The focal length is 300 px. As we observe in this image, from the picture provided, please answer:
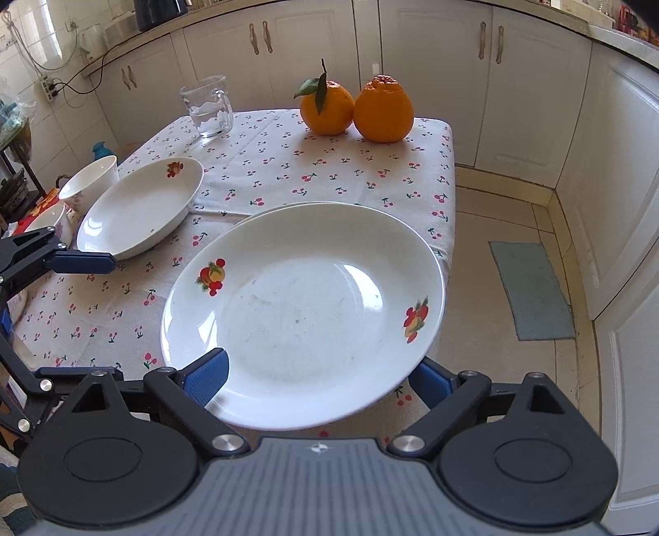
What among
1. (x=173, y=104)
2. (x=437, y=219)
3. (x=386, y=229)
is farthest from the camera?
(x=173, y=104)

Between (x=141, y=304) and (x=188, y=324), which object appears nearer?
(x=188, y=324)

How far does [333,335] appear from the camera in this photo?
176mm

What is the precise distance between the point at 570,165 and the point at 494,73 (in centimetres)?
44.3

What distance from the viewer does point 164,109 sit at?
1.272 m

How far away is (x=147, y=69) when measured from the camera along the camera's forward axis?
42.23 inches

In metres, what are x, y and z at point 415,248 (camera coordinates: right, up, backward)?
(0.058, 0.021, -0.177)

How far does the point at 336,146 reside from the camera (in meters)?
0.379

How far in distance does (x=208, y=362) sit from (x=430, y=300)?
0.369 feet

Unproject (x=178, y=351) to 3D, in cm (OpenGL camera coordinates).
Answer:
(-8.0, -3.9, -15.9)

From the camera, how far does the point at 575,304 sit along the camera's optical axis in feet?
2.363

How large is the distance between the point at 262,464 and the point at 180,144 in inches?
21.63

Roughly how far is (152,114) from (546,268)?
1959 mm

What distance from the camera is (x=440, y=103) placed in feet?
2.965

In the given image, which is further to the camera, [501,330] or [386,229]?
[501,330]

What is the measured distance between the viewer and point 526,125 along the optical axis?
814 millimetres

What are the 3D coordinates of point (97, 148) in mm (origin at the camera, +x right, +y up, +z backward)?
(-1233, 753, -1257)

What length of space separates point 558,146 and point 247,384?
4.194 ft

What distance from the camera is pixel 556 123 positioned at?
29.27 inches

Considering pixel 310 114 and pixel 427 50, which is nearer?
pixel 310 114

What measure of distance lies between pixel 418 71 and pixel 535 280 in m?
0.808

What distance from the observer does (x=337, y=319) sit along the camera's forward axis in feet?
0.598

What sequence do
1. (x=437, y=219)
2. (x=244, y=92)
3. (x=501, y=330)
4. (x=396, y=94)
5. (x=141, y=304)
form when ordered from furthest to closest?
(x=244, y=92) > (x=501, y=330) > (x=396, y=94) > (x=437, y=219) > (x=141, y=304)
